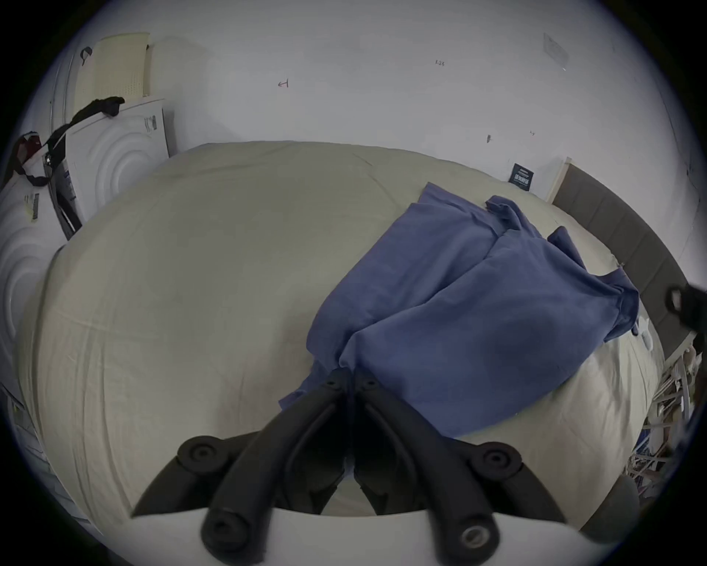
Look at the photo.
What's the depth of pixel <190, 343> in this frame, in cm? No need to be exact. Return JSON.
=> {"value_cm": 12}
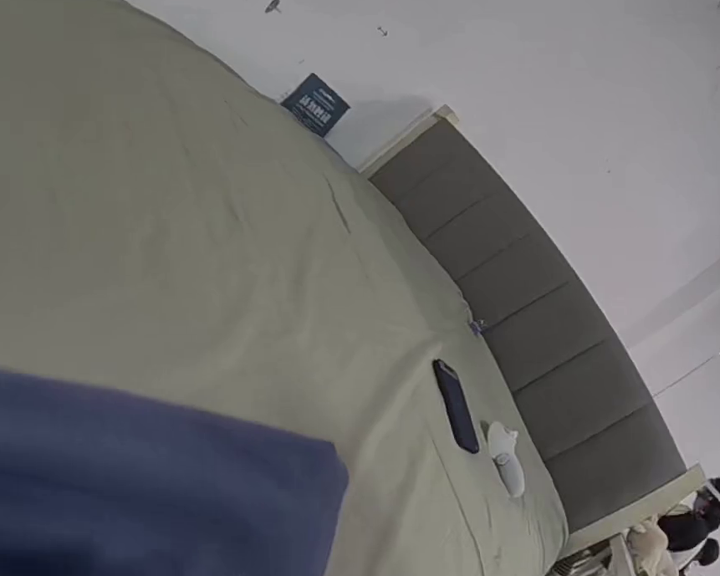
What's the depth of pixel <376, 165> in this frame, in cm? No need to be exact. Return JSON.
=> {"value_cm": 148}
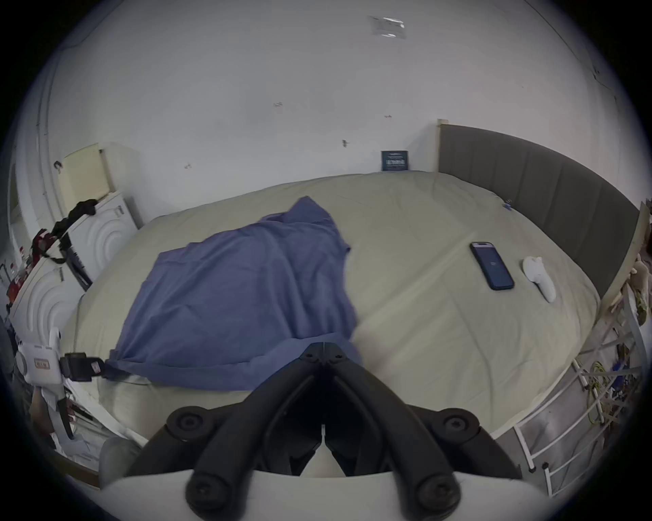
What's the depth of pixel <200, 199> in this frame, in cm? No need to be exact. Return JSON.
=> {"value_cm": 107}
